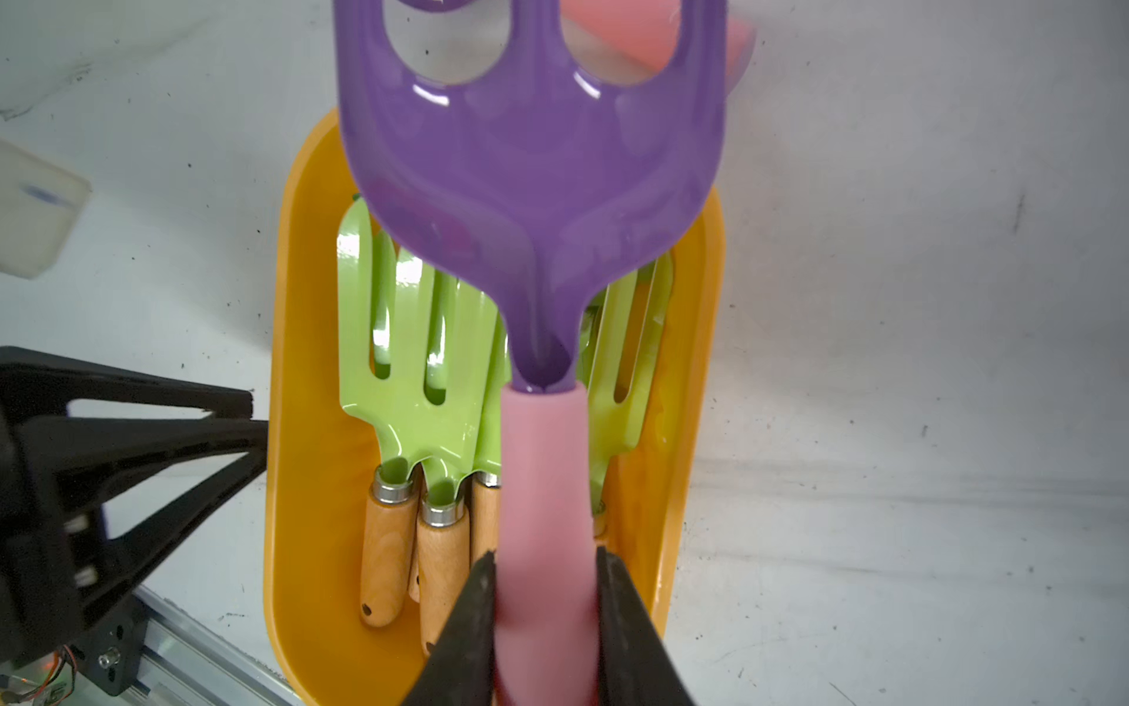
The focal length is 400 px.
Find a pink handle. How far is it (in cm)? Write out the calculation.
Pixel: (547, 630)
Endpoints: (498, 544), (593, 544)
Size in pixels = 593 - 498 = 95 px
True size ≈ 1.8 cm
Depth = focal length * true size / size in pixels = 400 * 1.8 / 95 = 7.6 cm
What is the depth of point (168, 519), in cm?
13.2
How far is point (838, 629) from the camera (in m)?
0.181
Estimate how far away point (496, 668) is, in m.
0.071
